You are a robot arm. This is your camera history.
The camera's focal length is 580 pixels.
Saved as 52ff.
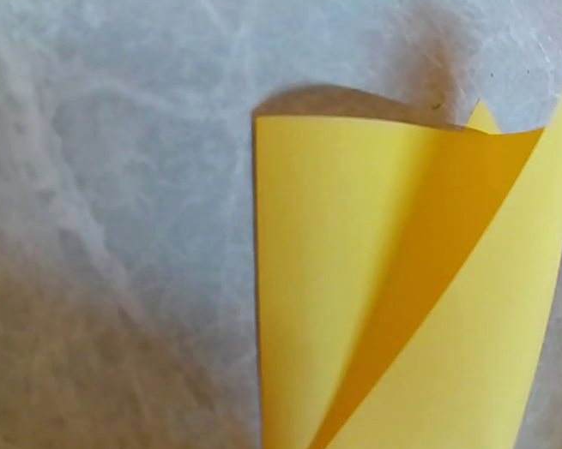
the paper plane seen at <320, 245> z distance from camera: 9.3 centimeters
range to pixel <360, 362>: 9.4 centimeters
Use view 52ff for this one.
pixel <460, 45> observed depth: 13.0 centimeters
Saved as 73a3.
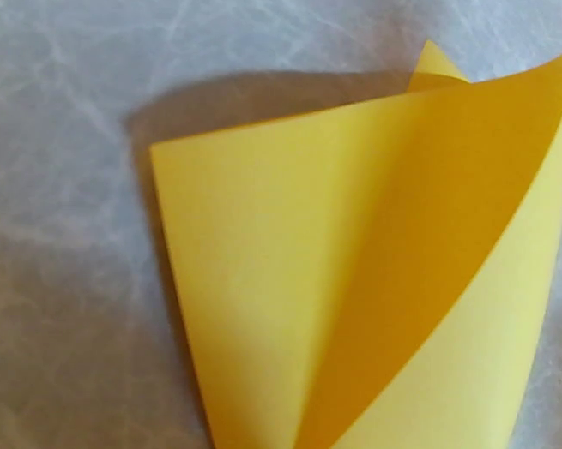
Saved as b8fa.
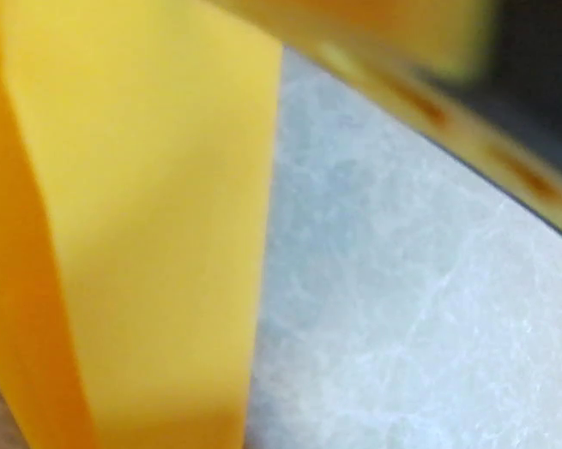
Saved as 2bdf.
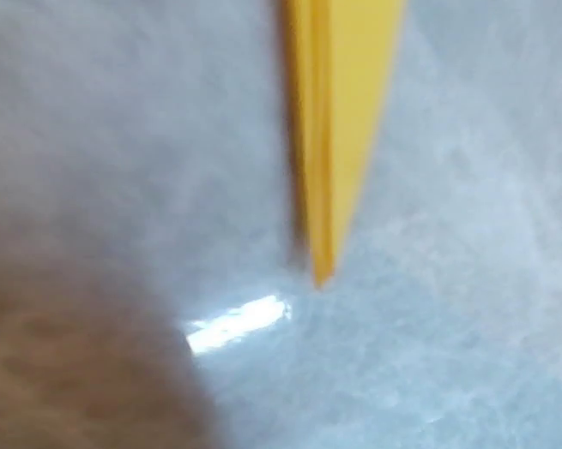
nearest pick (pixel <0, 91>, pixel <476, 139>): pixel <0, 91>
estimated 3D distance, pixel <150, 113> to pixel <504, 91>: 8.5 centimeters
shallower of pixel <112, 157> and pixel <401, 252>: pixel <112, 157>
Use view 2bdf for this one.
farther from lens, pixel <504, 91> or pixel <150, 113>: pixel <504, 91>
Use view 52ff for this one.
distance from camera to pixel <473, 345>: 9.2 centimeters
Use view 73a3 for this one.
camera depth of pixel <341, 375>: 8.9 centimeters
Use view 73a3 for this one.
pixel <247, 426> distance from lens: 8.6 centimeters
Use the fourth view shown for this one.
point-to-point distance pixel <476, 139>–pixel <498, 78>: 1.6 centimeters
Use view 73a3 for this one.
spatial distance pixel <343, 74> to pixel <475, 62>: 4.6 centimeters
